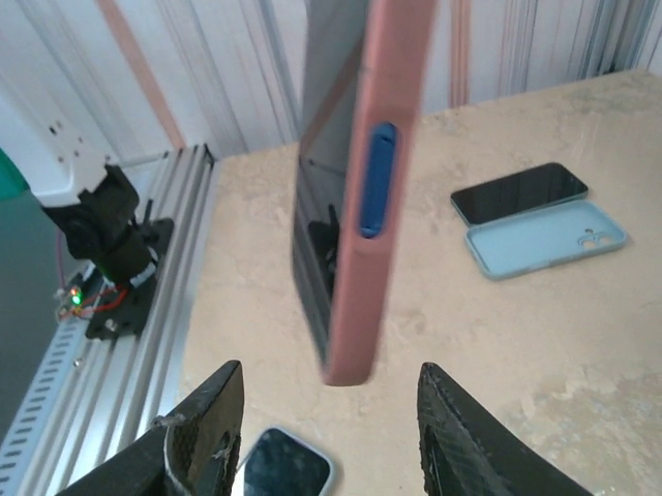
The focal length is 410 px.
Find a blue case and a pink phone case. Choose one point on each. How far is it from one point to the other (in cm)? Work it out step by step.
Blue case: at (534, 240), depth ≈ 44.2 cm
Pink phone case: at (398, 30), depth ≈ 6.7 cm
Gap in the image plane ≈ 21.5 cm
Depth gap = 44.2 - 6.7 = 37.5 cm
Straight-line distance = √(gap in the image plane² + depth gap²) = √(21.5² + 37.5²) = 43.2 cm
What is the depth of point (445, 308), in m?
0.41
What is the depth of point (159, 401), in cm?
40.3
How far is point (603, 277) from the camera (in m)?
0.40
